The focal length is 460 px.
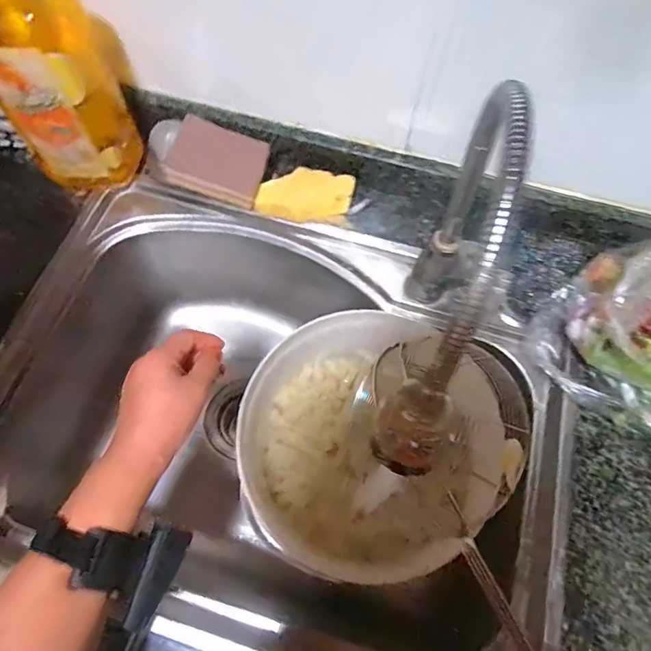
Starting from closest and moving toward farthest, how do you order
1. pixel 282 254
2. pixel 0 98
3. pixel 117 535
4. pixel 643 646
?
pixel 117 535
pixel 643 646
pixel 0 98
pixel 282 254

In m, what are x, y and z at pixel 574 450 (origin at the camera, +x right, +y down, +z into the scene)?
(0.240, 0.121, 0.445)

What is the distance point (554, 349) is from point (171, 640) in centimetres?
44.3

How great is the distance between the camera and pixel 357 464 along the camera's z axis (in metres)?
0.475

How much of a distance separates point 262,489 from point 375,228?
31.6cm

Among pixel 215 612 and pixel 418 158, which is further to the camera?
pixel 418 158

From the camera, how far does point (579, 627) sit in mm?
386

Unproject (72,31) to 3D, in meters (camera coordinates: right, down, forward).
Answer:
(-0.243, -0.283, 0.444)

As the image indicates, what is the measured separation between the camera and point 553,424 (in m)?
0.456

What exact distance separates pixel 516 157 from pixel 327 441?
352 millimetres

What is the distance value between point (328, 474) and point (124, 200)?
0.415 meters

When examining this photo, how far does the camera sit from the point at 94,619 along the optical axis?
0.293 metres

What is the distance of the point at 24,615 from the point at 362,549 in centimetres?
26.8

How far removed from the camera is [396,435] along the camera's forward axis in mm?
290

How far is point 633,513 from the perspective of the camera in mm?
423

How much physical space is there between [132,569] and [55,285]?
0.329 metres

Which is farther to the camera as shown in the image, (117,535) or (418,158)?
(418,158)

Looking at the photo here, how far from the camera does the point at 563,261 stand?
1.589 feet

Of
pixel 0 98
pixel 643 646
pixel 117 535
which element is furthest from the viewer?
pixel 0 98

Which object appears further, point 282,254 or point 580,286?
point 282,254

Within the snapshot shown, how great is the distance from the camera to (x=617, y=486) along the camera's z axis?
1.419 ft

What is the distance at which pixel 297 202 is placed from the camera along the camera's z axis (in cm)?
53.4

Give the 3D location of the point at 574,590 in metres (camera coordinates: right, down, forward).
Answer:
(0.214, 0.227, 0.396)
